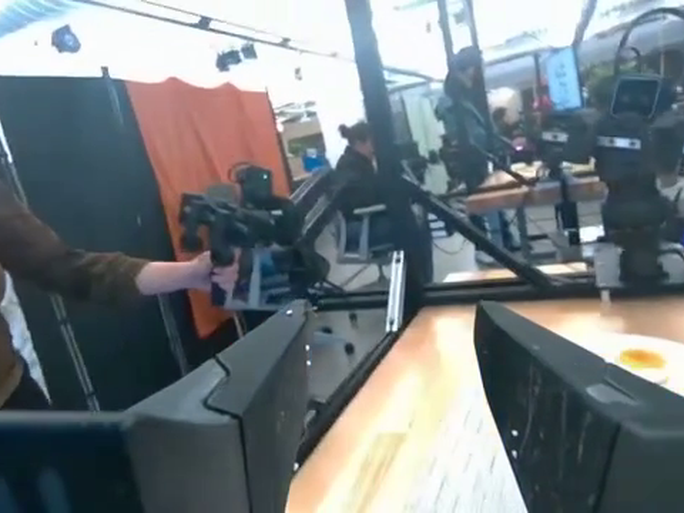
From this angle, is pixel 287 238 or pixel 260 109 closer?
pixel 287 238

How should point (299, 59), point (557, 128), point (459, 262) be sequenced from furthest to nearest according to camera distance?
point (299, 59) > point (459, 262) > point (557, 128)

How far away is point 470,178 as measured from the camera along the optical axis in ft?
7.982

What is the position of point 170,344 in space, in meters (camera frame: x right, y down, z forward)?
(-0.954, 0.488, 2.579)

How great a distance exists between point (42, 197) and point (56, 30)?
4.694 feet

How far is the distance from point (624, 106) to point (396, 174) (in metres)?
0.358

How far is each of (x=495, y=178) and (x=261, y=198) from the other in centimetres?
172.9

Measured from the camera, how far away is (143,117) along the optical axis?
238.2cm

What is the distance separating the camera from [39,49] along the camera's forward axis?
9.011 ft

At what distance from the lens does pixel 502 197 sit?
2031mm

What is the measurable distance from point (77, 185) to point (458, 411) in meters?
2.136

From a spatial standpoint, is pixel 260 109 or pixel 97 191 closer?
pixel 97 191

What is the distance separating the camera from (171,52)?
3322 millimetres

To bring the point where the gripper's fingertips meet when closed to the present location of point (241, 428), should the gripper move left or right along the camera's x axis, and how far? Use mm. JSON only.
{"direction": "left", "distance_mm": 26}

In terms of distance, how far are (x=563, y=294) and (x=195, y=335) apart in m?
2.369

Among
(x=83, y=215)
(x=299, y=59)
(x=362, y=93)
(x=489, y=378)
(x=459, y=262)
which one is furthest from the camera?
(x=299, y=59)

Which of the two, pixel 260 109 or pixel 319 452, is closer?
pixel 319 452

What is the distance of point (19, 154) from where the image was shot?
74.47 inches

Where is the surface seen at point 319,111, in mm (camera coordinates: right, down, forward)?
(-197, -1303, 4189)

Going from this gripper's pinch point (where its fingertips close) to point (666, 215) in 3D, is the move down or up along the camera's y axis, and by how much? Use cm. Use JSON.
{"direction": "up", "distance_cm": 7.6}

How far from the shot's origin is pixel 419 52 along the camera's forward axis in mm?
3433

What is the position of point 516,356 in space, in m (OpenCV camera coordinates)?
(0.031, 0.018, 0.082)

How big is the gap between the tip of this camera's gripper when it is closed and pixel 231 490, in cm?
5.2

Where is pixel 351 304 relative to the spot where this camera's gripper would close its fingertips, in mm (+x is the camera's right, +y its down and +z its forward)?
(8, 76, 817)

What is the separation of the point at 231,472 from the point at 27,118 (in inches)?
92.40

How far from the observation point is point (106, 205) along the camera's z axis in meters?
2.234

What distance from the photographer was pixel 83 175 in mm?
2132
